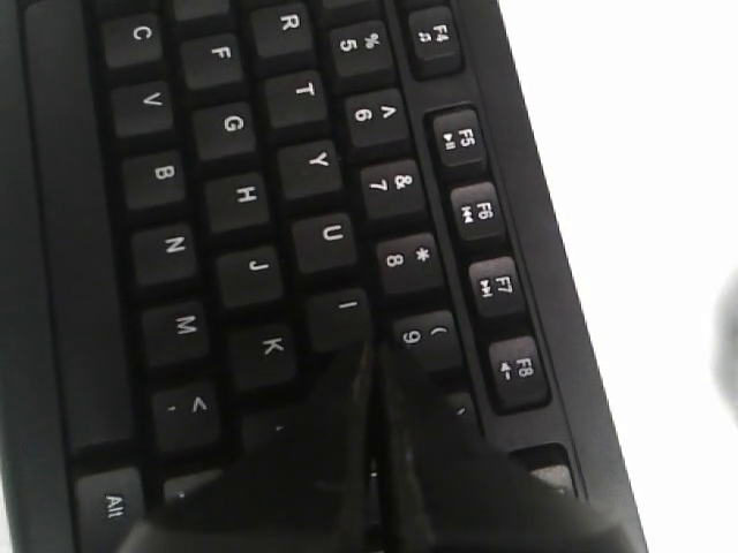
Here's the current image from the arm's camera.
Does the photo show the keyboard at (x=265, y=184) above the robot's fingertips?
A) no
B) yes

B

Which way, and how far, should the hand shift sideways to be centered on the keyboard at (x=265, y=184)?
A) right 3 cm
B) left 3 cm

B

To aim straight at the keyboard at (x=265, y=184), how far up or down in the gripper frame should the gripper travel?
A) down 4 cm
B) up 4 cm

B

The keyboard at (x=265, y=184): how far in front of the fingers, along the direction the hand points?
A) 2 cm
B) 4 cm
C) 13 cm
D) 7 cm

B

